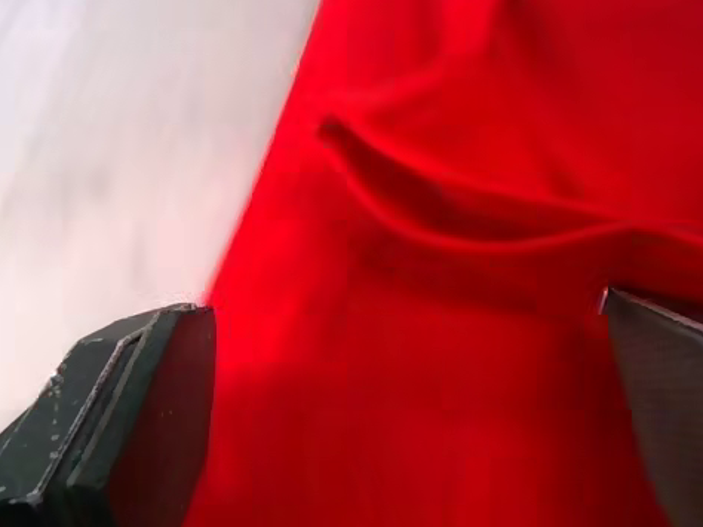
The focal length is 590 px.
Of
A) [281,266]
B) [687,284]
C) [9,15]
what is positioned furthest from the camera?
[9,15]

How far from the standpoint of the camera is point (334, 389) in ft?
0.34

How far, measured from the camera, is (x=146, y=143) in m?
0.16

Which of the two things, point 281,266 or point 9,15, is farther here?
point 9,15

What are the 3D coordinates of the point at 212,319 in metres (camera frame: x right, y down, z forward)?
(-0.022, 0.009, 0.091)

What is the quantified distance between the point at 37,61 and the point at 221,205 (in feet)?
0.28

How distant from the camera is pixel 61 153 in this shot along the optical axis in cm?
16.5

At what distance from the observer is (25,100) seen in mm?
175

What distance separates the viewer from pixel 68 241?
0.15 meters

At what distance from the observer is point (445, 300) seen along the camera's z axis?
0.11m

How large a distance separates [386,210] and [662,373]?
0.06 meters

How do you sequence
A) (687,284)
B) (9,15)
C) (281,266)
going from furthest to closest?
(9,15) > (281,266) > (687,284)

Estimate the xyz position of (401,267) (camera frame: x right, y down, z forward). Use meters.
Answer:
(0.009, 0.001, 0.110)

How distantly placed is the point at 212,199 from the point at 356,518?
8.9cm

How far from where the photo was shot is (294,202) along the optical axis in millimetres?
123

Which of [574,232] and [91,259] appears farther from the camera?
[91,259]

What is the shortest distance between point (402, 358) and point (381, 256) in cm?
2.0

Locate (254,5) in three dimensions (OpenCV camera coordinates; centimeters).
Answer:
(-2.8, -7.4, 17.0)

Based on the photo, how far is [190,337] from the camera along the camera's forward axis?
0.08 metres

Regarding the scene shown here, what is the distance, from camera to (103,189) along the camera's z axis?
0.16 m

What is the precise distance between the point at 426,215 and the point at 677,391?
51 mm

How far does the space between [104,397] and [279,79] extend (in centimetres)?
11.6

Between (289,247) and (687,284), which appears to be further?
(289,247)
